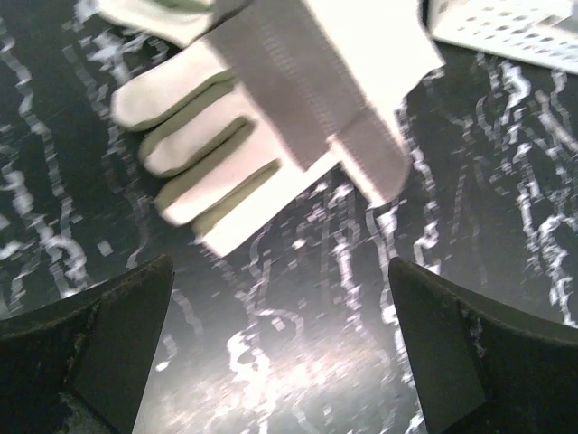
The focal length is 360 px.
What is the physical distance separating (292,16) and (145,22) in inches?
4.04

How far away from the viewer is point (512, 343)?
0.069 metres

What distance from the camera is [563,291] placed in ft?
1.126

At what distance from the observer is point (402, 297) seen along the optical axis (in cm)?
13.4

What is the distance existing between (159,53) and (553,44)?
0.327m

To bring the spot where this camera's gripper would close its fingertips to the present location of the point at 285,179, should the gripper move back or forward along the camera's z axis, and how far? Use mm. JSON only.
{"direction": "forward", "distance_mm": 124}

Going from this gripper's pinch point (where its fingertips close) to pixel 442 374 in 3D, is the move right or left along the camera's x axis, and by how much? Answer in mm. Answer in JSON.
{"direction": "right", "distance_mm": 46}

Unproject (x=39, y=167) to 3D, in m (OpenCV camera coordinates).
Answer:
(-0.168, -0.036, 0.242)

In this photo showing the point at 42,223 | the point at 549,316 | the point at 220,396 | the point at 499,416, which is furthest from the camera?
the point at 549,316

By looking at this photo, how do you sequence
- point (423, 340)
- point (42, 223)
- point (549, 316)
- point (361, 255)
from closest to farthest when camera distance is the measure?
point (423, 340) → point (42, 223) → point (361, 255) → point (549, 316)

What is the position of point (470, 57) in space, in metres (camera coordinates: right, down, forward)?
(0.173, -0.149, 0.321)

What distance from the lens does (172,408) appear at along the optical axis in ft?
0.854

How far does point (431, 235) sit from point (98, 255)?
10.57 inches

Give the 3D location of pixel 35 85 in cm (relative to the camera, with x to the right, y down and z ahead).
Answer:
(-17.0, -9.3, 24.2)

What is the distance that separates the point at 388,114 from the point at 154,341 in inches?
9.29

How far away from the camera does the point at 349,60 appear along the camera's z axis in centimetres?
26.9

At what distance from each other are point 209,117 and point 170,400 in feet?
0.686

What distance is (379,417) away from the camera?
0.978 feet

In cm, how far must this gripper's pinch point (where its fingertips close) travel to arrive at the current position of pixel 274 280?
13.2

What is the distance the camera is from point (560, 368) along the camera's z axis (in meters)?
0.057

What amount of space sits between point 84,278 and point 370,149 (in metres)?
0.232

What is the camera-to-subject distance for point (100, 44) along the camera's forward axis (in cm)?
25.1

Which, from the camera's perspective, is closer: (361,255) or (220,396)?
(220,396)

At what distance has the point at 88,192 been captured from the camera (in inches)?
9.79

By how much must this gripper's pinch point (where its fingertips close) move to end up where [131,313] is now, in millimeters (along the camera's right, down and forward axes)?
(-46, 10, -39)

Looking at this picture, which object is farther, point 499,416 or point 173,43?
point 173,43

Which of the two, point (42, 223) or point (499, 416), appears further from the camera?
point (42, 223)
